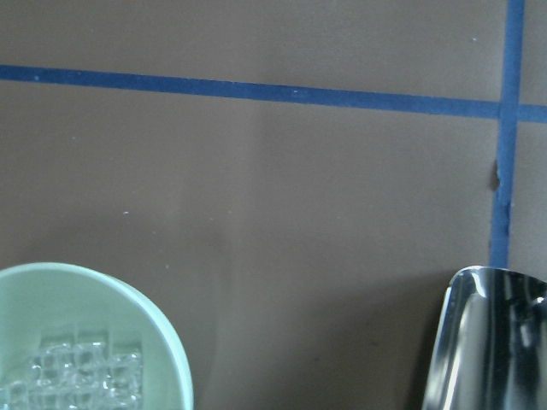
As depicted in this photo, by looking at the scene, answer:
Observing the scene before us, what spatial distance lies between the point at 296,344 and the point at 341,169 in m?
0.103

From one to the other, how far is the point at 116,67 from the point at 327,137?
13.9cm

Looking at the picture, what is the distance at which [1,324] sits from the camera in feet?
0.736

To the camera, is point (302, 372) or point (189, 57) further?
point (189, 57)

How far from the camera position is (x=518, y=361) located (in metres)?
0.193

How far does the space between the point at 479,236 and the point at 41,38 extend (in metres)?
0.294

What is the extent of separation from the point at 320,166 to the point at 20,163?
18.6 cm

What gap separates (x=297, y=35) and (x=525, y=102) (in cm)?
13.8

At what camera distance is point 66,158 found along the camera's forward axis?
0.799ft

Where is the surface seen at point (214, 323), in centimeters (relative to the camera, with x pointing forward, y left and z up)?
(22.6, 3.5, -6.9)

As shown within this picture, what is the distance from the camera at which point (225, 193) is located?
234 millimetres

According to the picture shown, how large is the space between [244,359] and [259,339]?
0.55 inches

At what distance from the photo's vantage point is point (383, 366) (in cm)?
21.7

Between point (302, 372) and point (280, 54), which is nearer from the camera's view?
point (302, 372)

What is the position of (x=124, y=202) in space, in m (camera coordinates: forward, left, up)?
(0.238, 0.090, 0.001)

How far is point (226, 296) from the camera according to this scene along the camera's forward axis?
0.227 metres

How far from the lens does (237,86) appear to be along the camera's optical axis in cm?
24.0

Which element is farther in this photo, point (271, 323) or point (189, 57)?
point (189, 57)

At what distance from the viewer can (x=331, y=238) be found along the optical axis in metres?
0.227

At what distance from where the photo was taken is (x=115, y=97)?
245 mm

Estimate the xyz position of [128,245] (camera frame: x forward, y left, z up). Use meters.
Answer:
(0.235, 0.087, -0.025)
